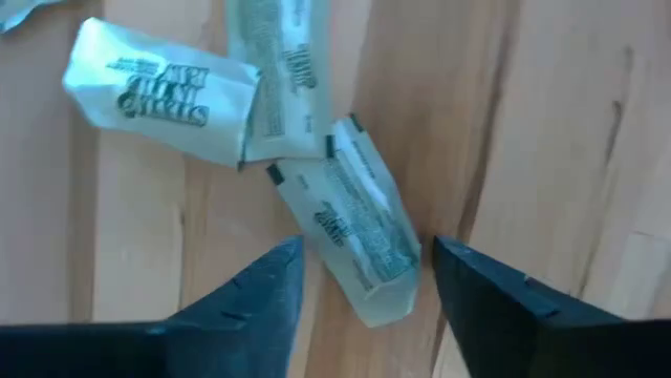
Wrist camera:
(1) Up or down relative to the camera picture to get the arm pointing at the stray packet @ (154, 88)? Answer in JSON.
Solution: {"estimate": "up"}
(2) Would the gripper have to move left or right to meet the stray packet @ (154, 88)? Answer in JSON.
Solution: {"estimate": "left"}
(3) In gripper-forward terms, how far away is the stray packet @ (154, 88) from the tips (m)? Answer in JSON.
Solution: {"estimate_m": 0.020}
